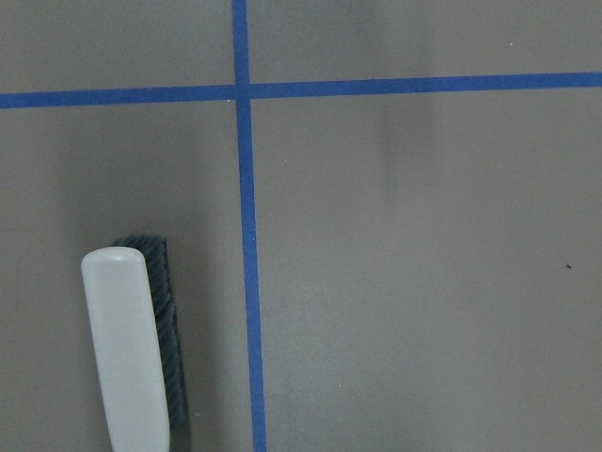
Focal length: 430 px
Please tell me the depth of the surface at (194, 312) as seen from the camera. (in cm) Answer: 31.9 cm
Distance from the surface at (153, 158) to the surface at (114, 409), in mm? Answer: 167 mm
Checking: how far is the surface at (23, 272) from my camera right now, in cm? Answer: 31.3 cm
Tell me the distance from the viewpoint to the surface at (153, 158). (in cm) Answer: 30.7 cm
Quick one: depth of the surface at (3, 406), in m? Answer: 0.323 m
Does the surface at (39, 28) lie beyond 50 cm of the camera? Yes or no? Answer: no
